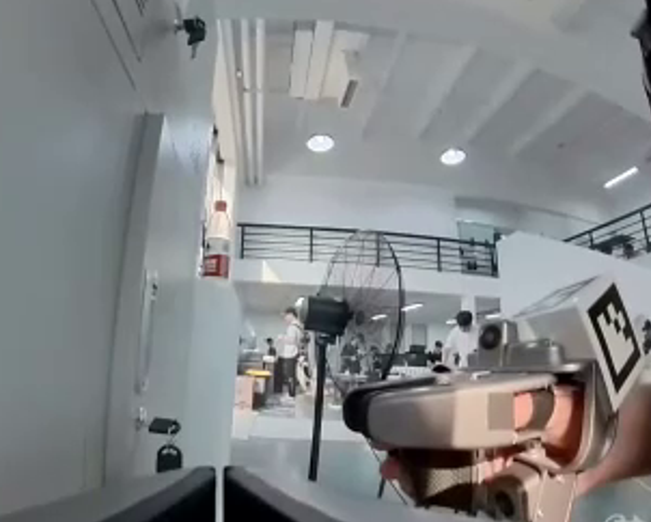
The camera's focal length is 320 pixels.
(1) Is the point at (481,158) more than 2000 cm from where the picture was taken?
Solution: nope
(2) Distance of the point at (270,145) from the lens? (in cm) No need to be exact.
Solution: 621 cm
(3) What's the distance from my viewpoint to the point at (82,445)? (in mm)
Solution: 147 mm
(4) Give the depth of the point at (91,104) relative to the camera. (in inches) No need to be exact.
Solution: 6 in
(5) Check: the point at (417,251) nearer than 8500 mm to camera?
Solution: yep
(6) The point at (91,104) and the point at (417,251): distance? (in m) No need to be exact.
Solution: 6.85 m
